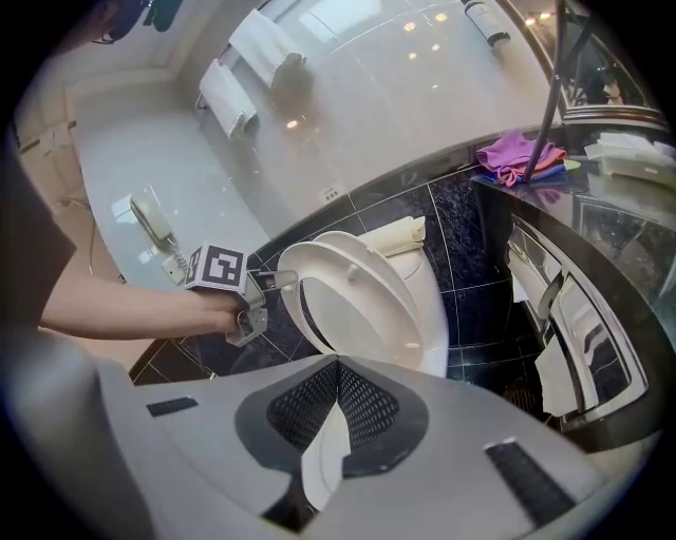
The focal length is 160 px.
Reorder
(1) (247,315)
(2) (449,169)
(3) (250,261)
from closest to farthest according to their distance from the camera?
1. (1) (247,315)
2. (2) (449,169)
3. (3) (250,261)

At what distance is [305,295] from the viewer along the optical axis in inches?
20.02

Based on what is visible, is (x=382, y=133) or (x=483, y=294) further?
(x=483, y=294)

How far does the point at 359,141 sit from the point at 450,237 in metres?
0.395

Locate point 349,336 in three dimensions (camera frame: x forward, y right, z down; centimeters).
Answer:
(51.2, 3.4, 21.0)

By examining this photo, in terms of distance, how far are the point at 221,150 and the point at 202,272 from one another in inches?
29.24

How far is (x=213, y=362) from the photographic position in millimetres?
436

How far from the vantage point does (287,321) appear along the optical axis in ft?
2.420

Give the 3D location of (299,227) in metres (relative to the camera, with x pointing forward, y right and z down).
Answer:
(0.630, -0.162, -0.194)

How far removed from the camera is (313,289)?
0.482 meters

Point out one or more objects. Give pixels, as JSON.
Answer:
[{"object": "seat", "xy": [354, 307]}]

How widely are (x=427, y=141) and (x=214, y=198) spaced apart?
79.0cm

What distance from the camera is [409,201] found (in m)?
0.425

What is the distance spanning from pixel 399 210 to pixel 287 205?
41.8cm

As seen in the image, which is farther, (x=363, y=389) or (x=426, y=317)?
(x=426, y=317)

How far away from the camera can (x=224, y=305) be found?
0.201 meters

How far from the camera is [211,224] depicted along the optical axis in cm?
52.4

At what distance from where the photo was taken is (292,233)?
0.665 m
